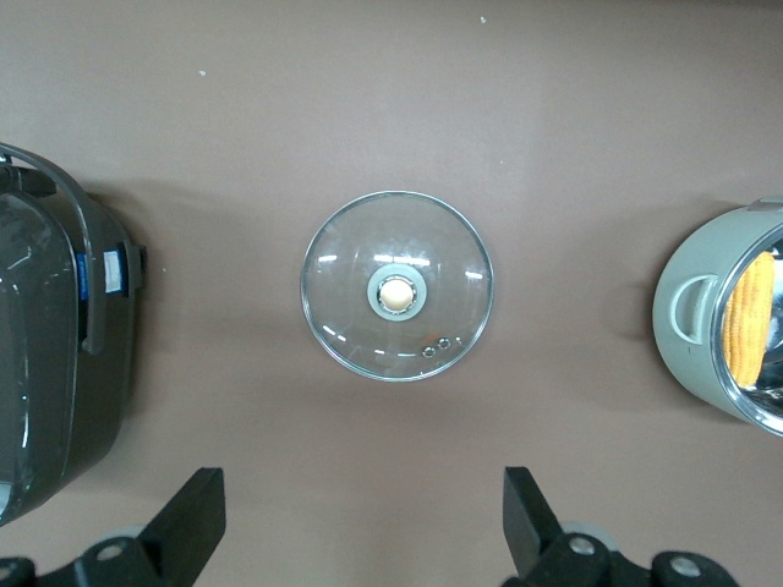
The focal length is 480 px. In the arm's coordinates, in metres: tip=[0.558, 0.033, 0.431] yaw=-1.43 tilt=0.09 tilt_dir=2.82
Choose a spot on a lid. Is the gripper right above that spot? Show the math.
Lid: at (398, 278)
Going straight down, the gripper lands at: (400, 294)
Error right in the image ≈ -0.001 m
Error up in the image ≈ 0.018 m
Image right, in the arm's axes = (cos(yaw), sin(yaw)) = (cos(-1.43), sin(-1.43)) = (0.140, -0.990)
Image up, in the arm's axes = (-sin(yaw), cos(yaw)) = (0.990, 0.140)
Move = error right × image right + error up × image up = -0.001 × (0.140, -0.990) + 0.018 × (0.990, 0.140) = (0.018, 0.004) m
New position = tip + move = (0.558, 0.033) + (0.018, 0.004) = (0.576, 0.037) m
Length of the move = √(0.018² + 0.004²) = 0.018 m
Lined up (within 0.02 m)? 0.018 < 0.02, so yes
